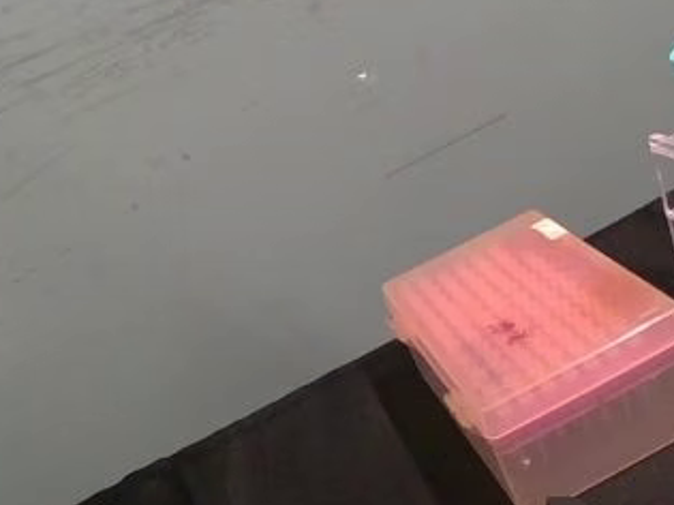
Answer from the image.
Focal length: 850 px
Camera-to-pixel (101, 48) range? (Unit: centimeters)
~61.1 cm

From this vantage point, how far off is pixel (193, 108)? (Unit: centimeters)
~64.5 cm

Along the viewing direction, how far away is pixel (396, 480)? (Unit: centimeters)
~35.2 cm

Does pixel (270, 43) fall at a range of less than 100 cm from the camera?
yes

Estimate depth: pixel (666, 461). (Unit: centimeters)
~30.6 cm

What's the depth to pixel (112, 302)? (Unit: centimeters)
~67.9 cm

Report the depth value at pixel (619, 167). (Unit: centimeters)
~78.0 cm

